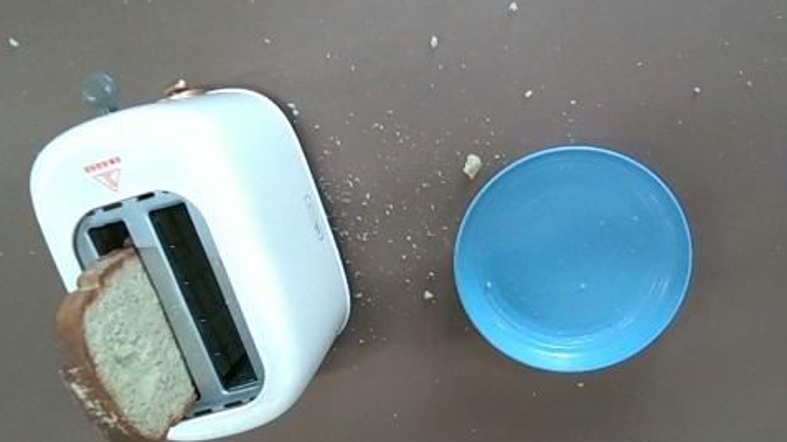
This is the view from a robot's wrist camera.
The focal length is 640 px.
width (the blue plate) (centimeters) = 19.7
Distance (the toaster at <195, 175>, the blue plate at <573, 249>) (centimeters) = 30.7
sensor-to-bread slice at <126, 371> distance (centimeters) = 36.0
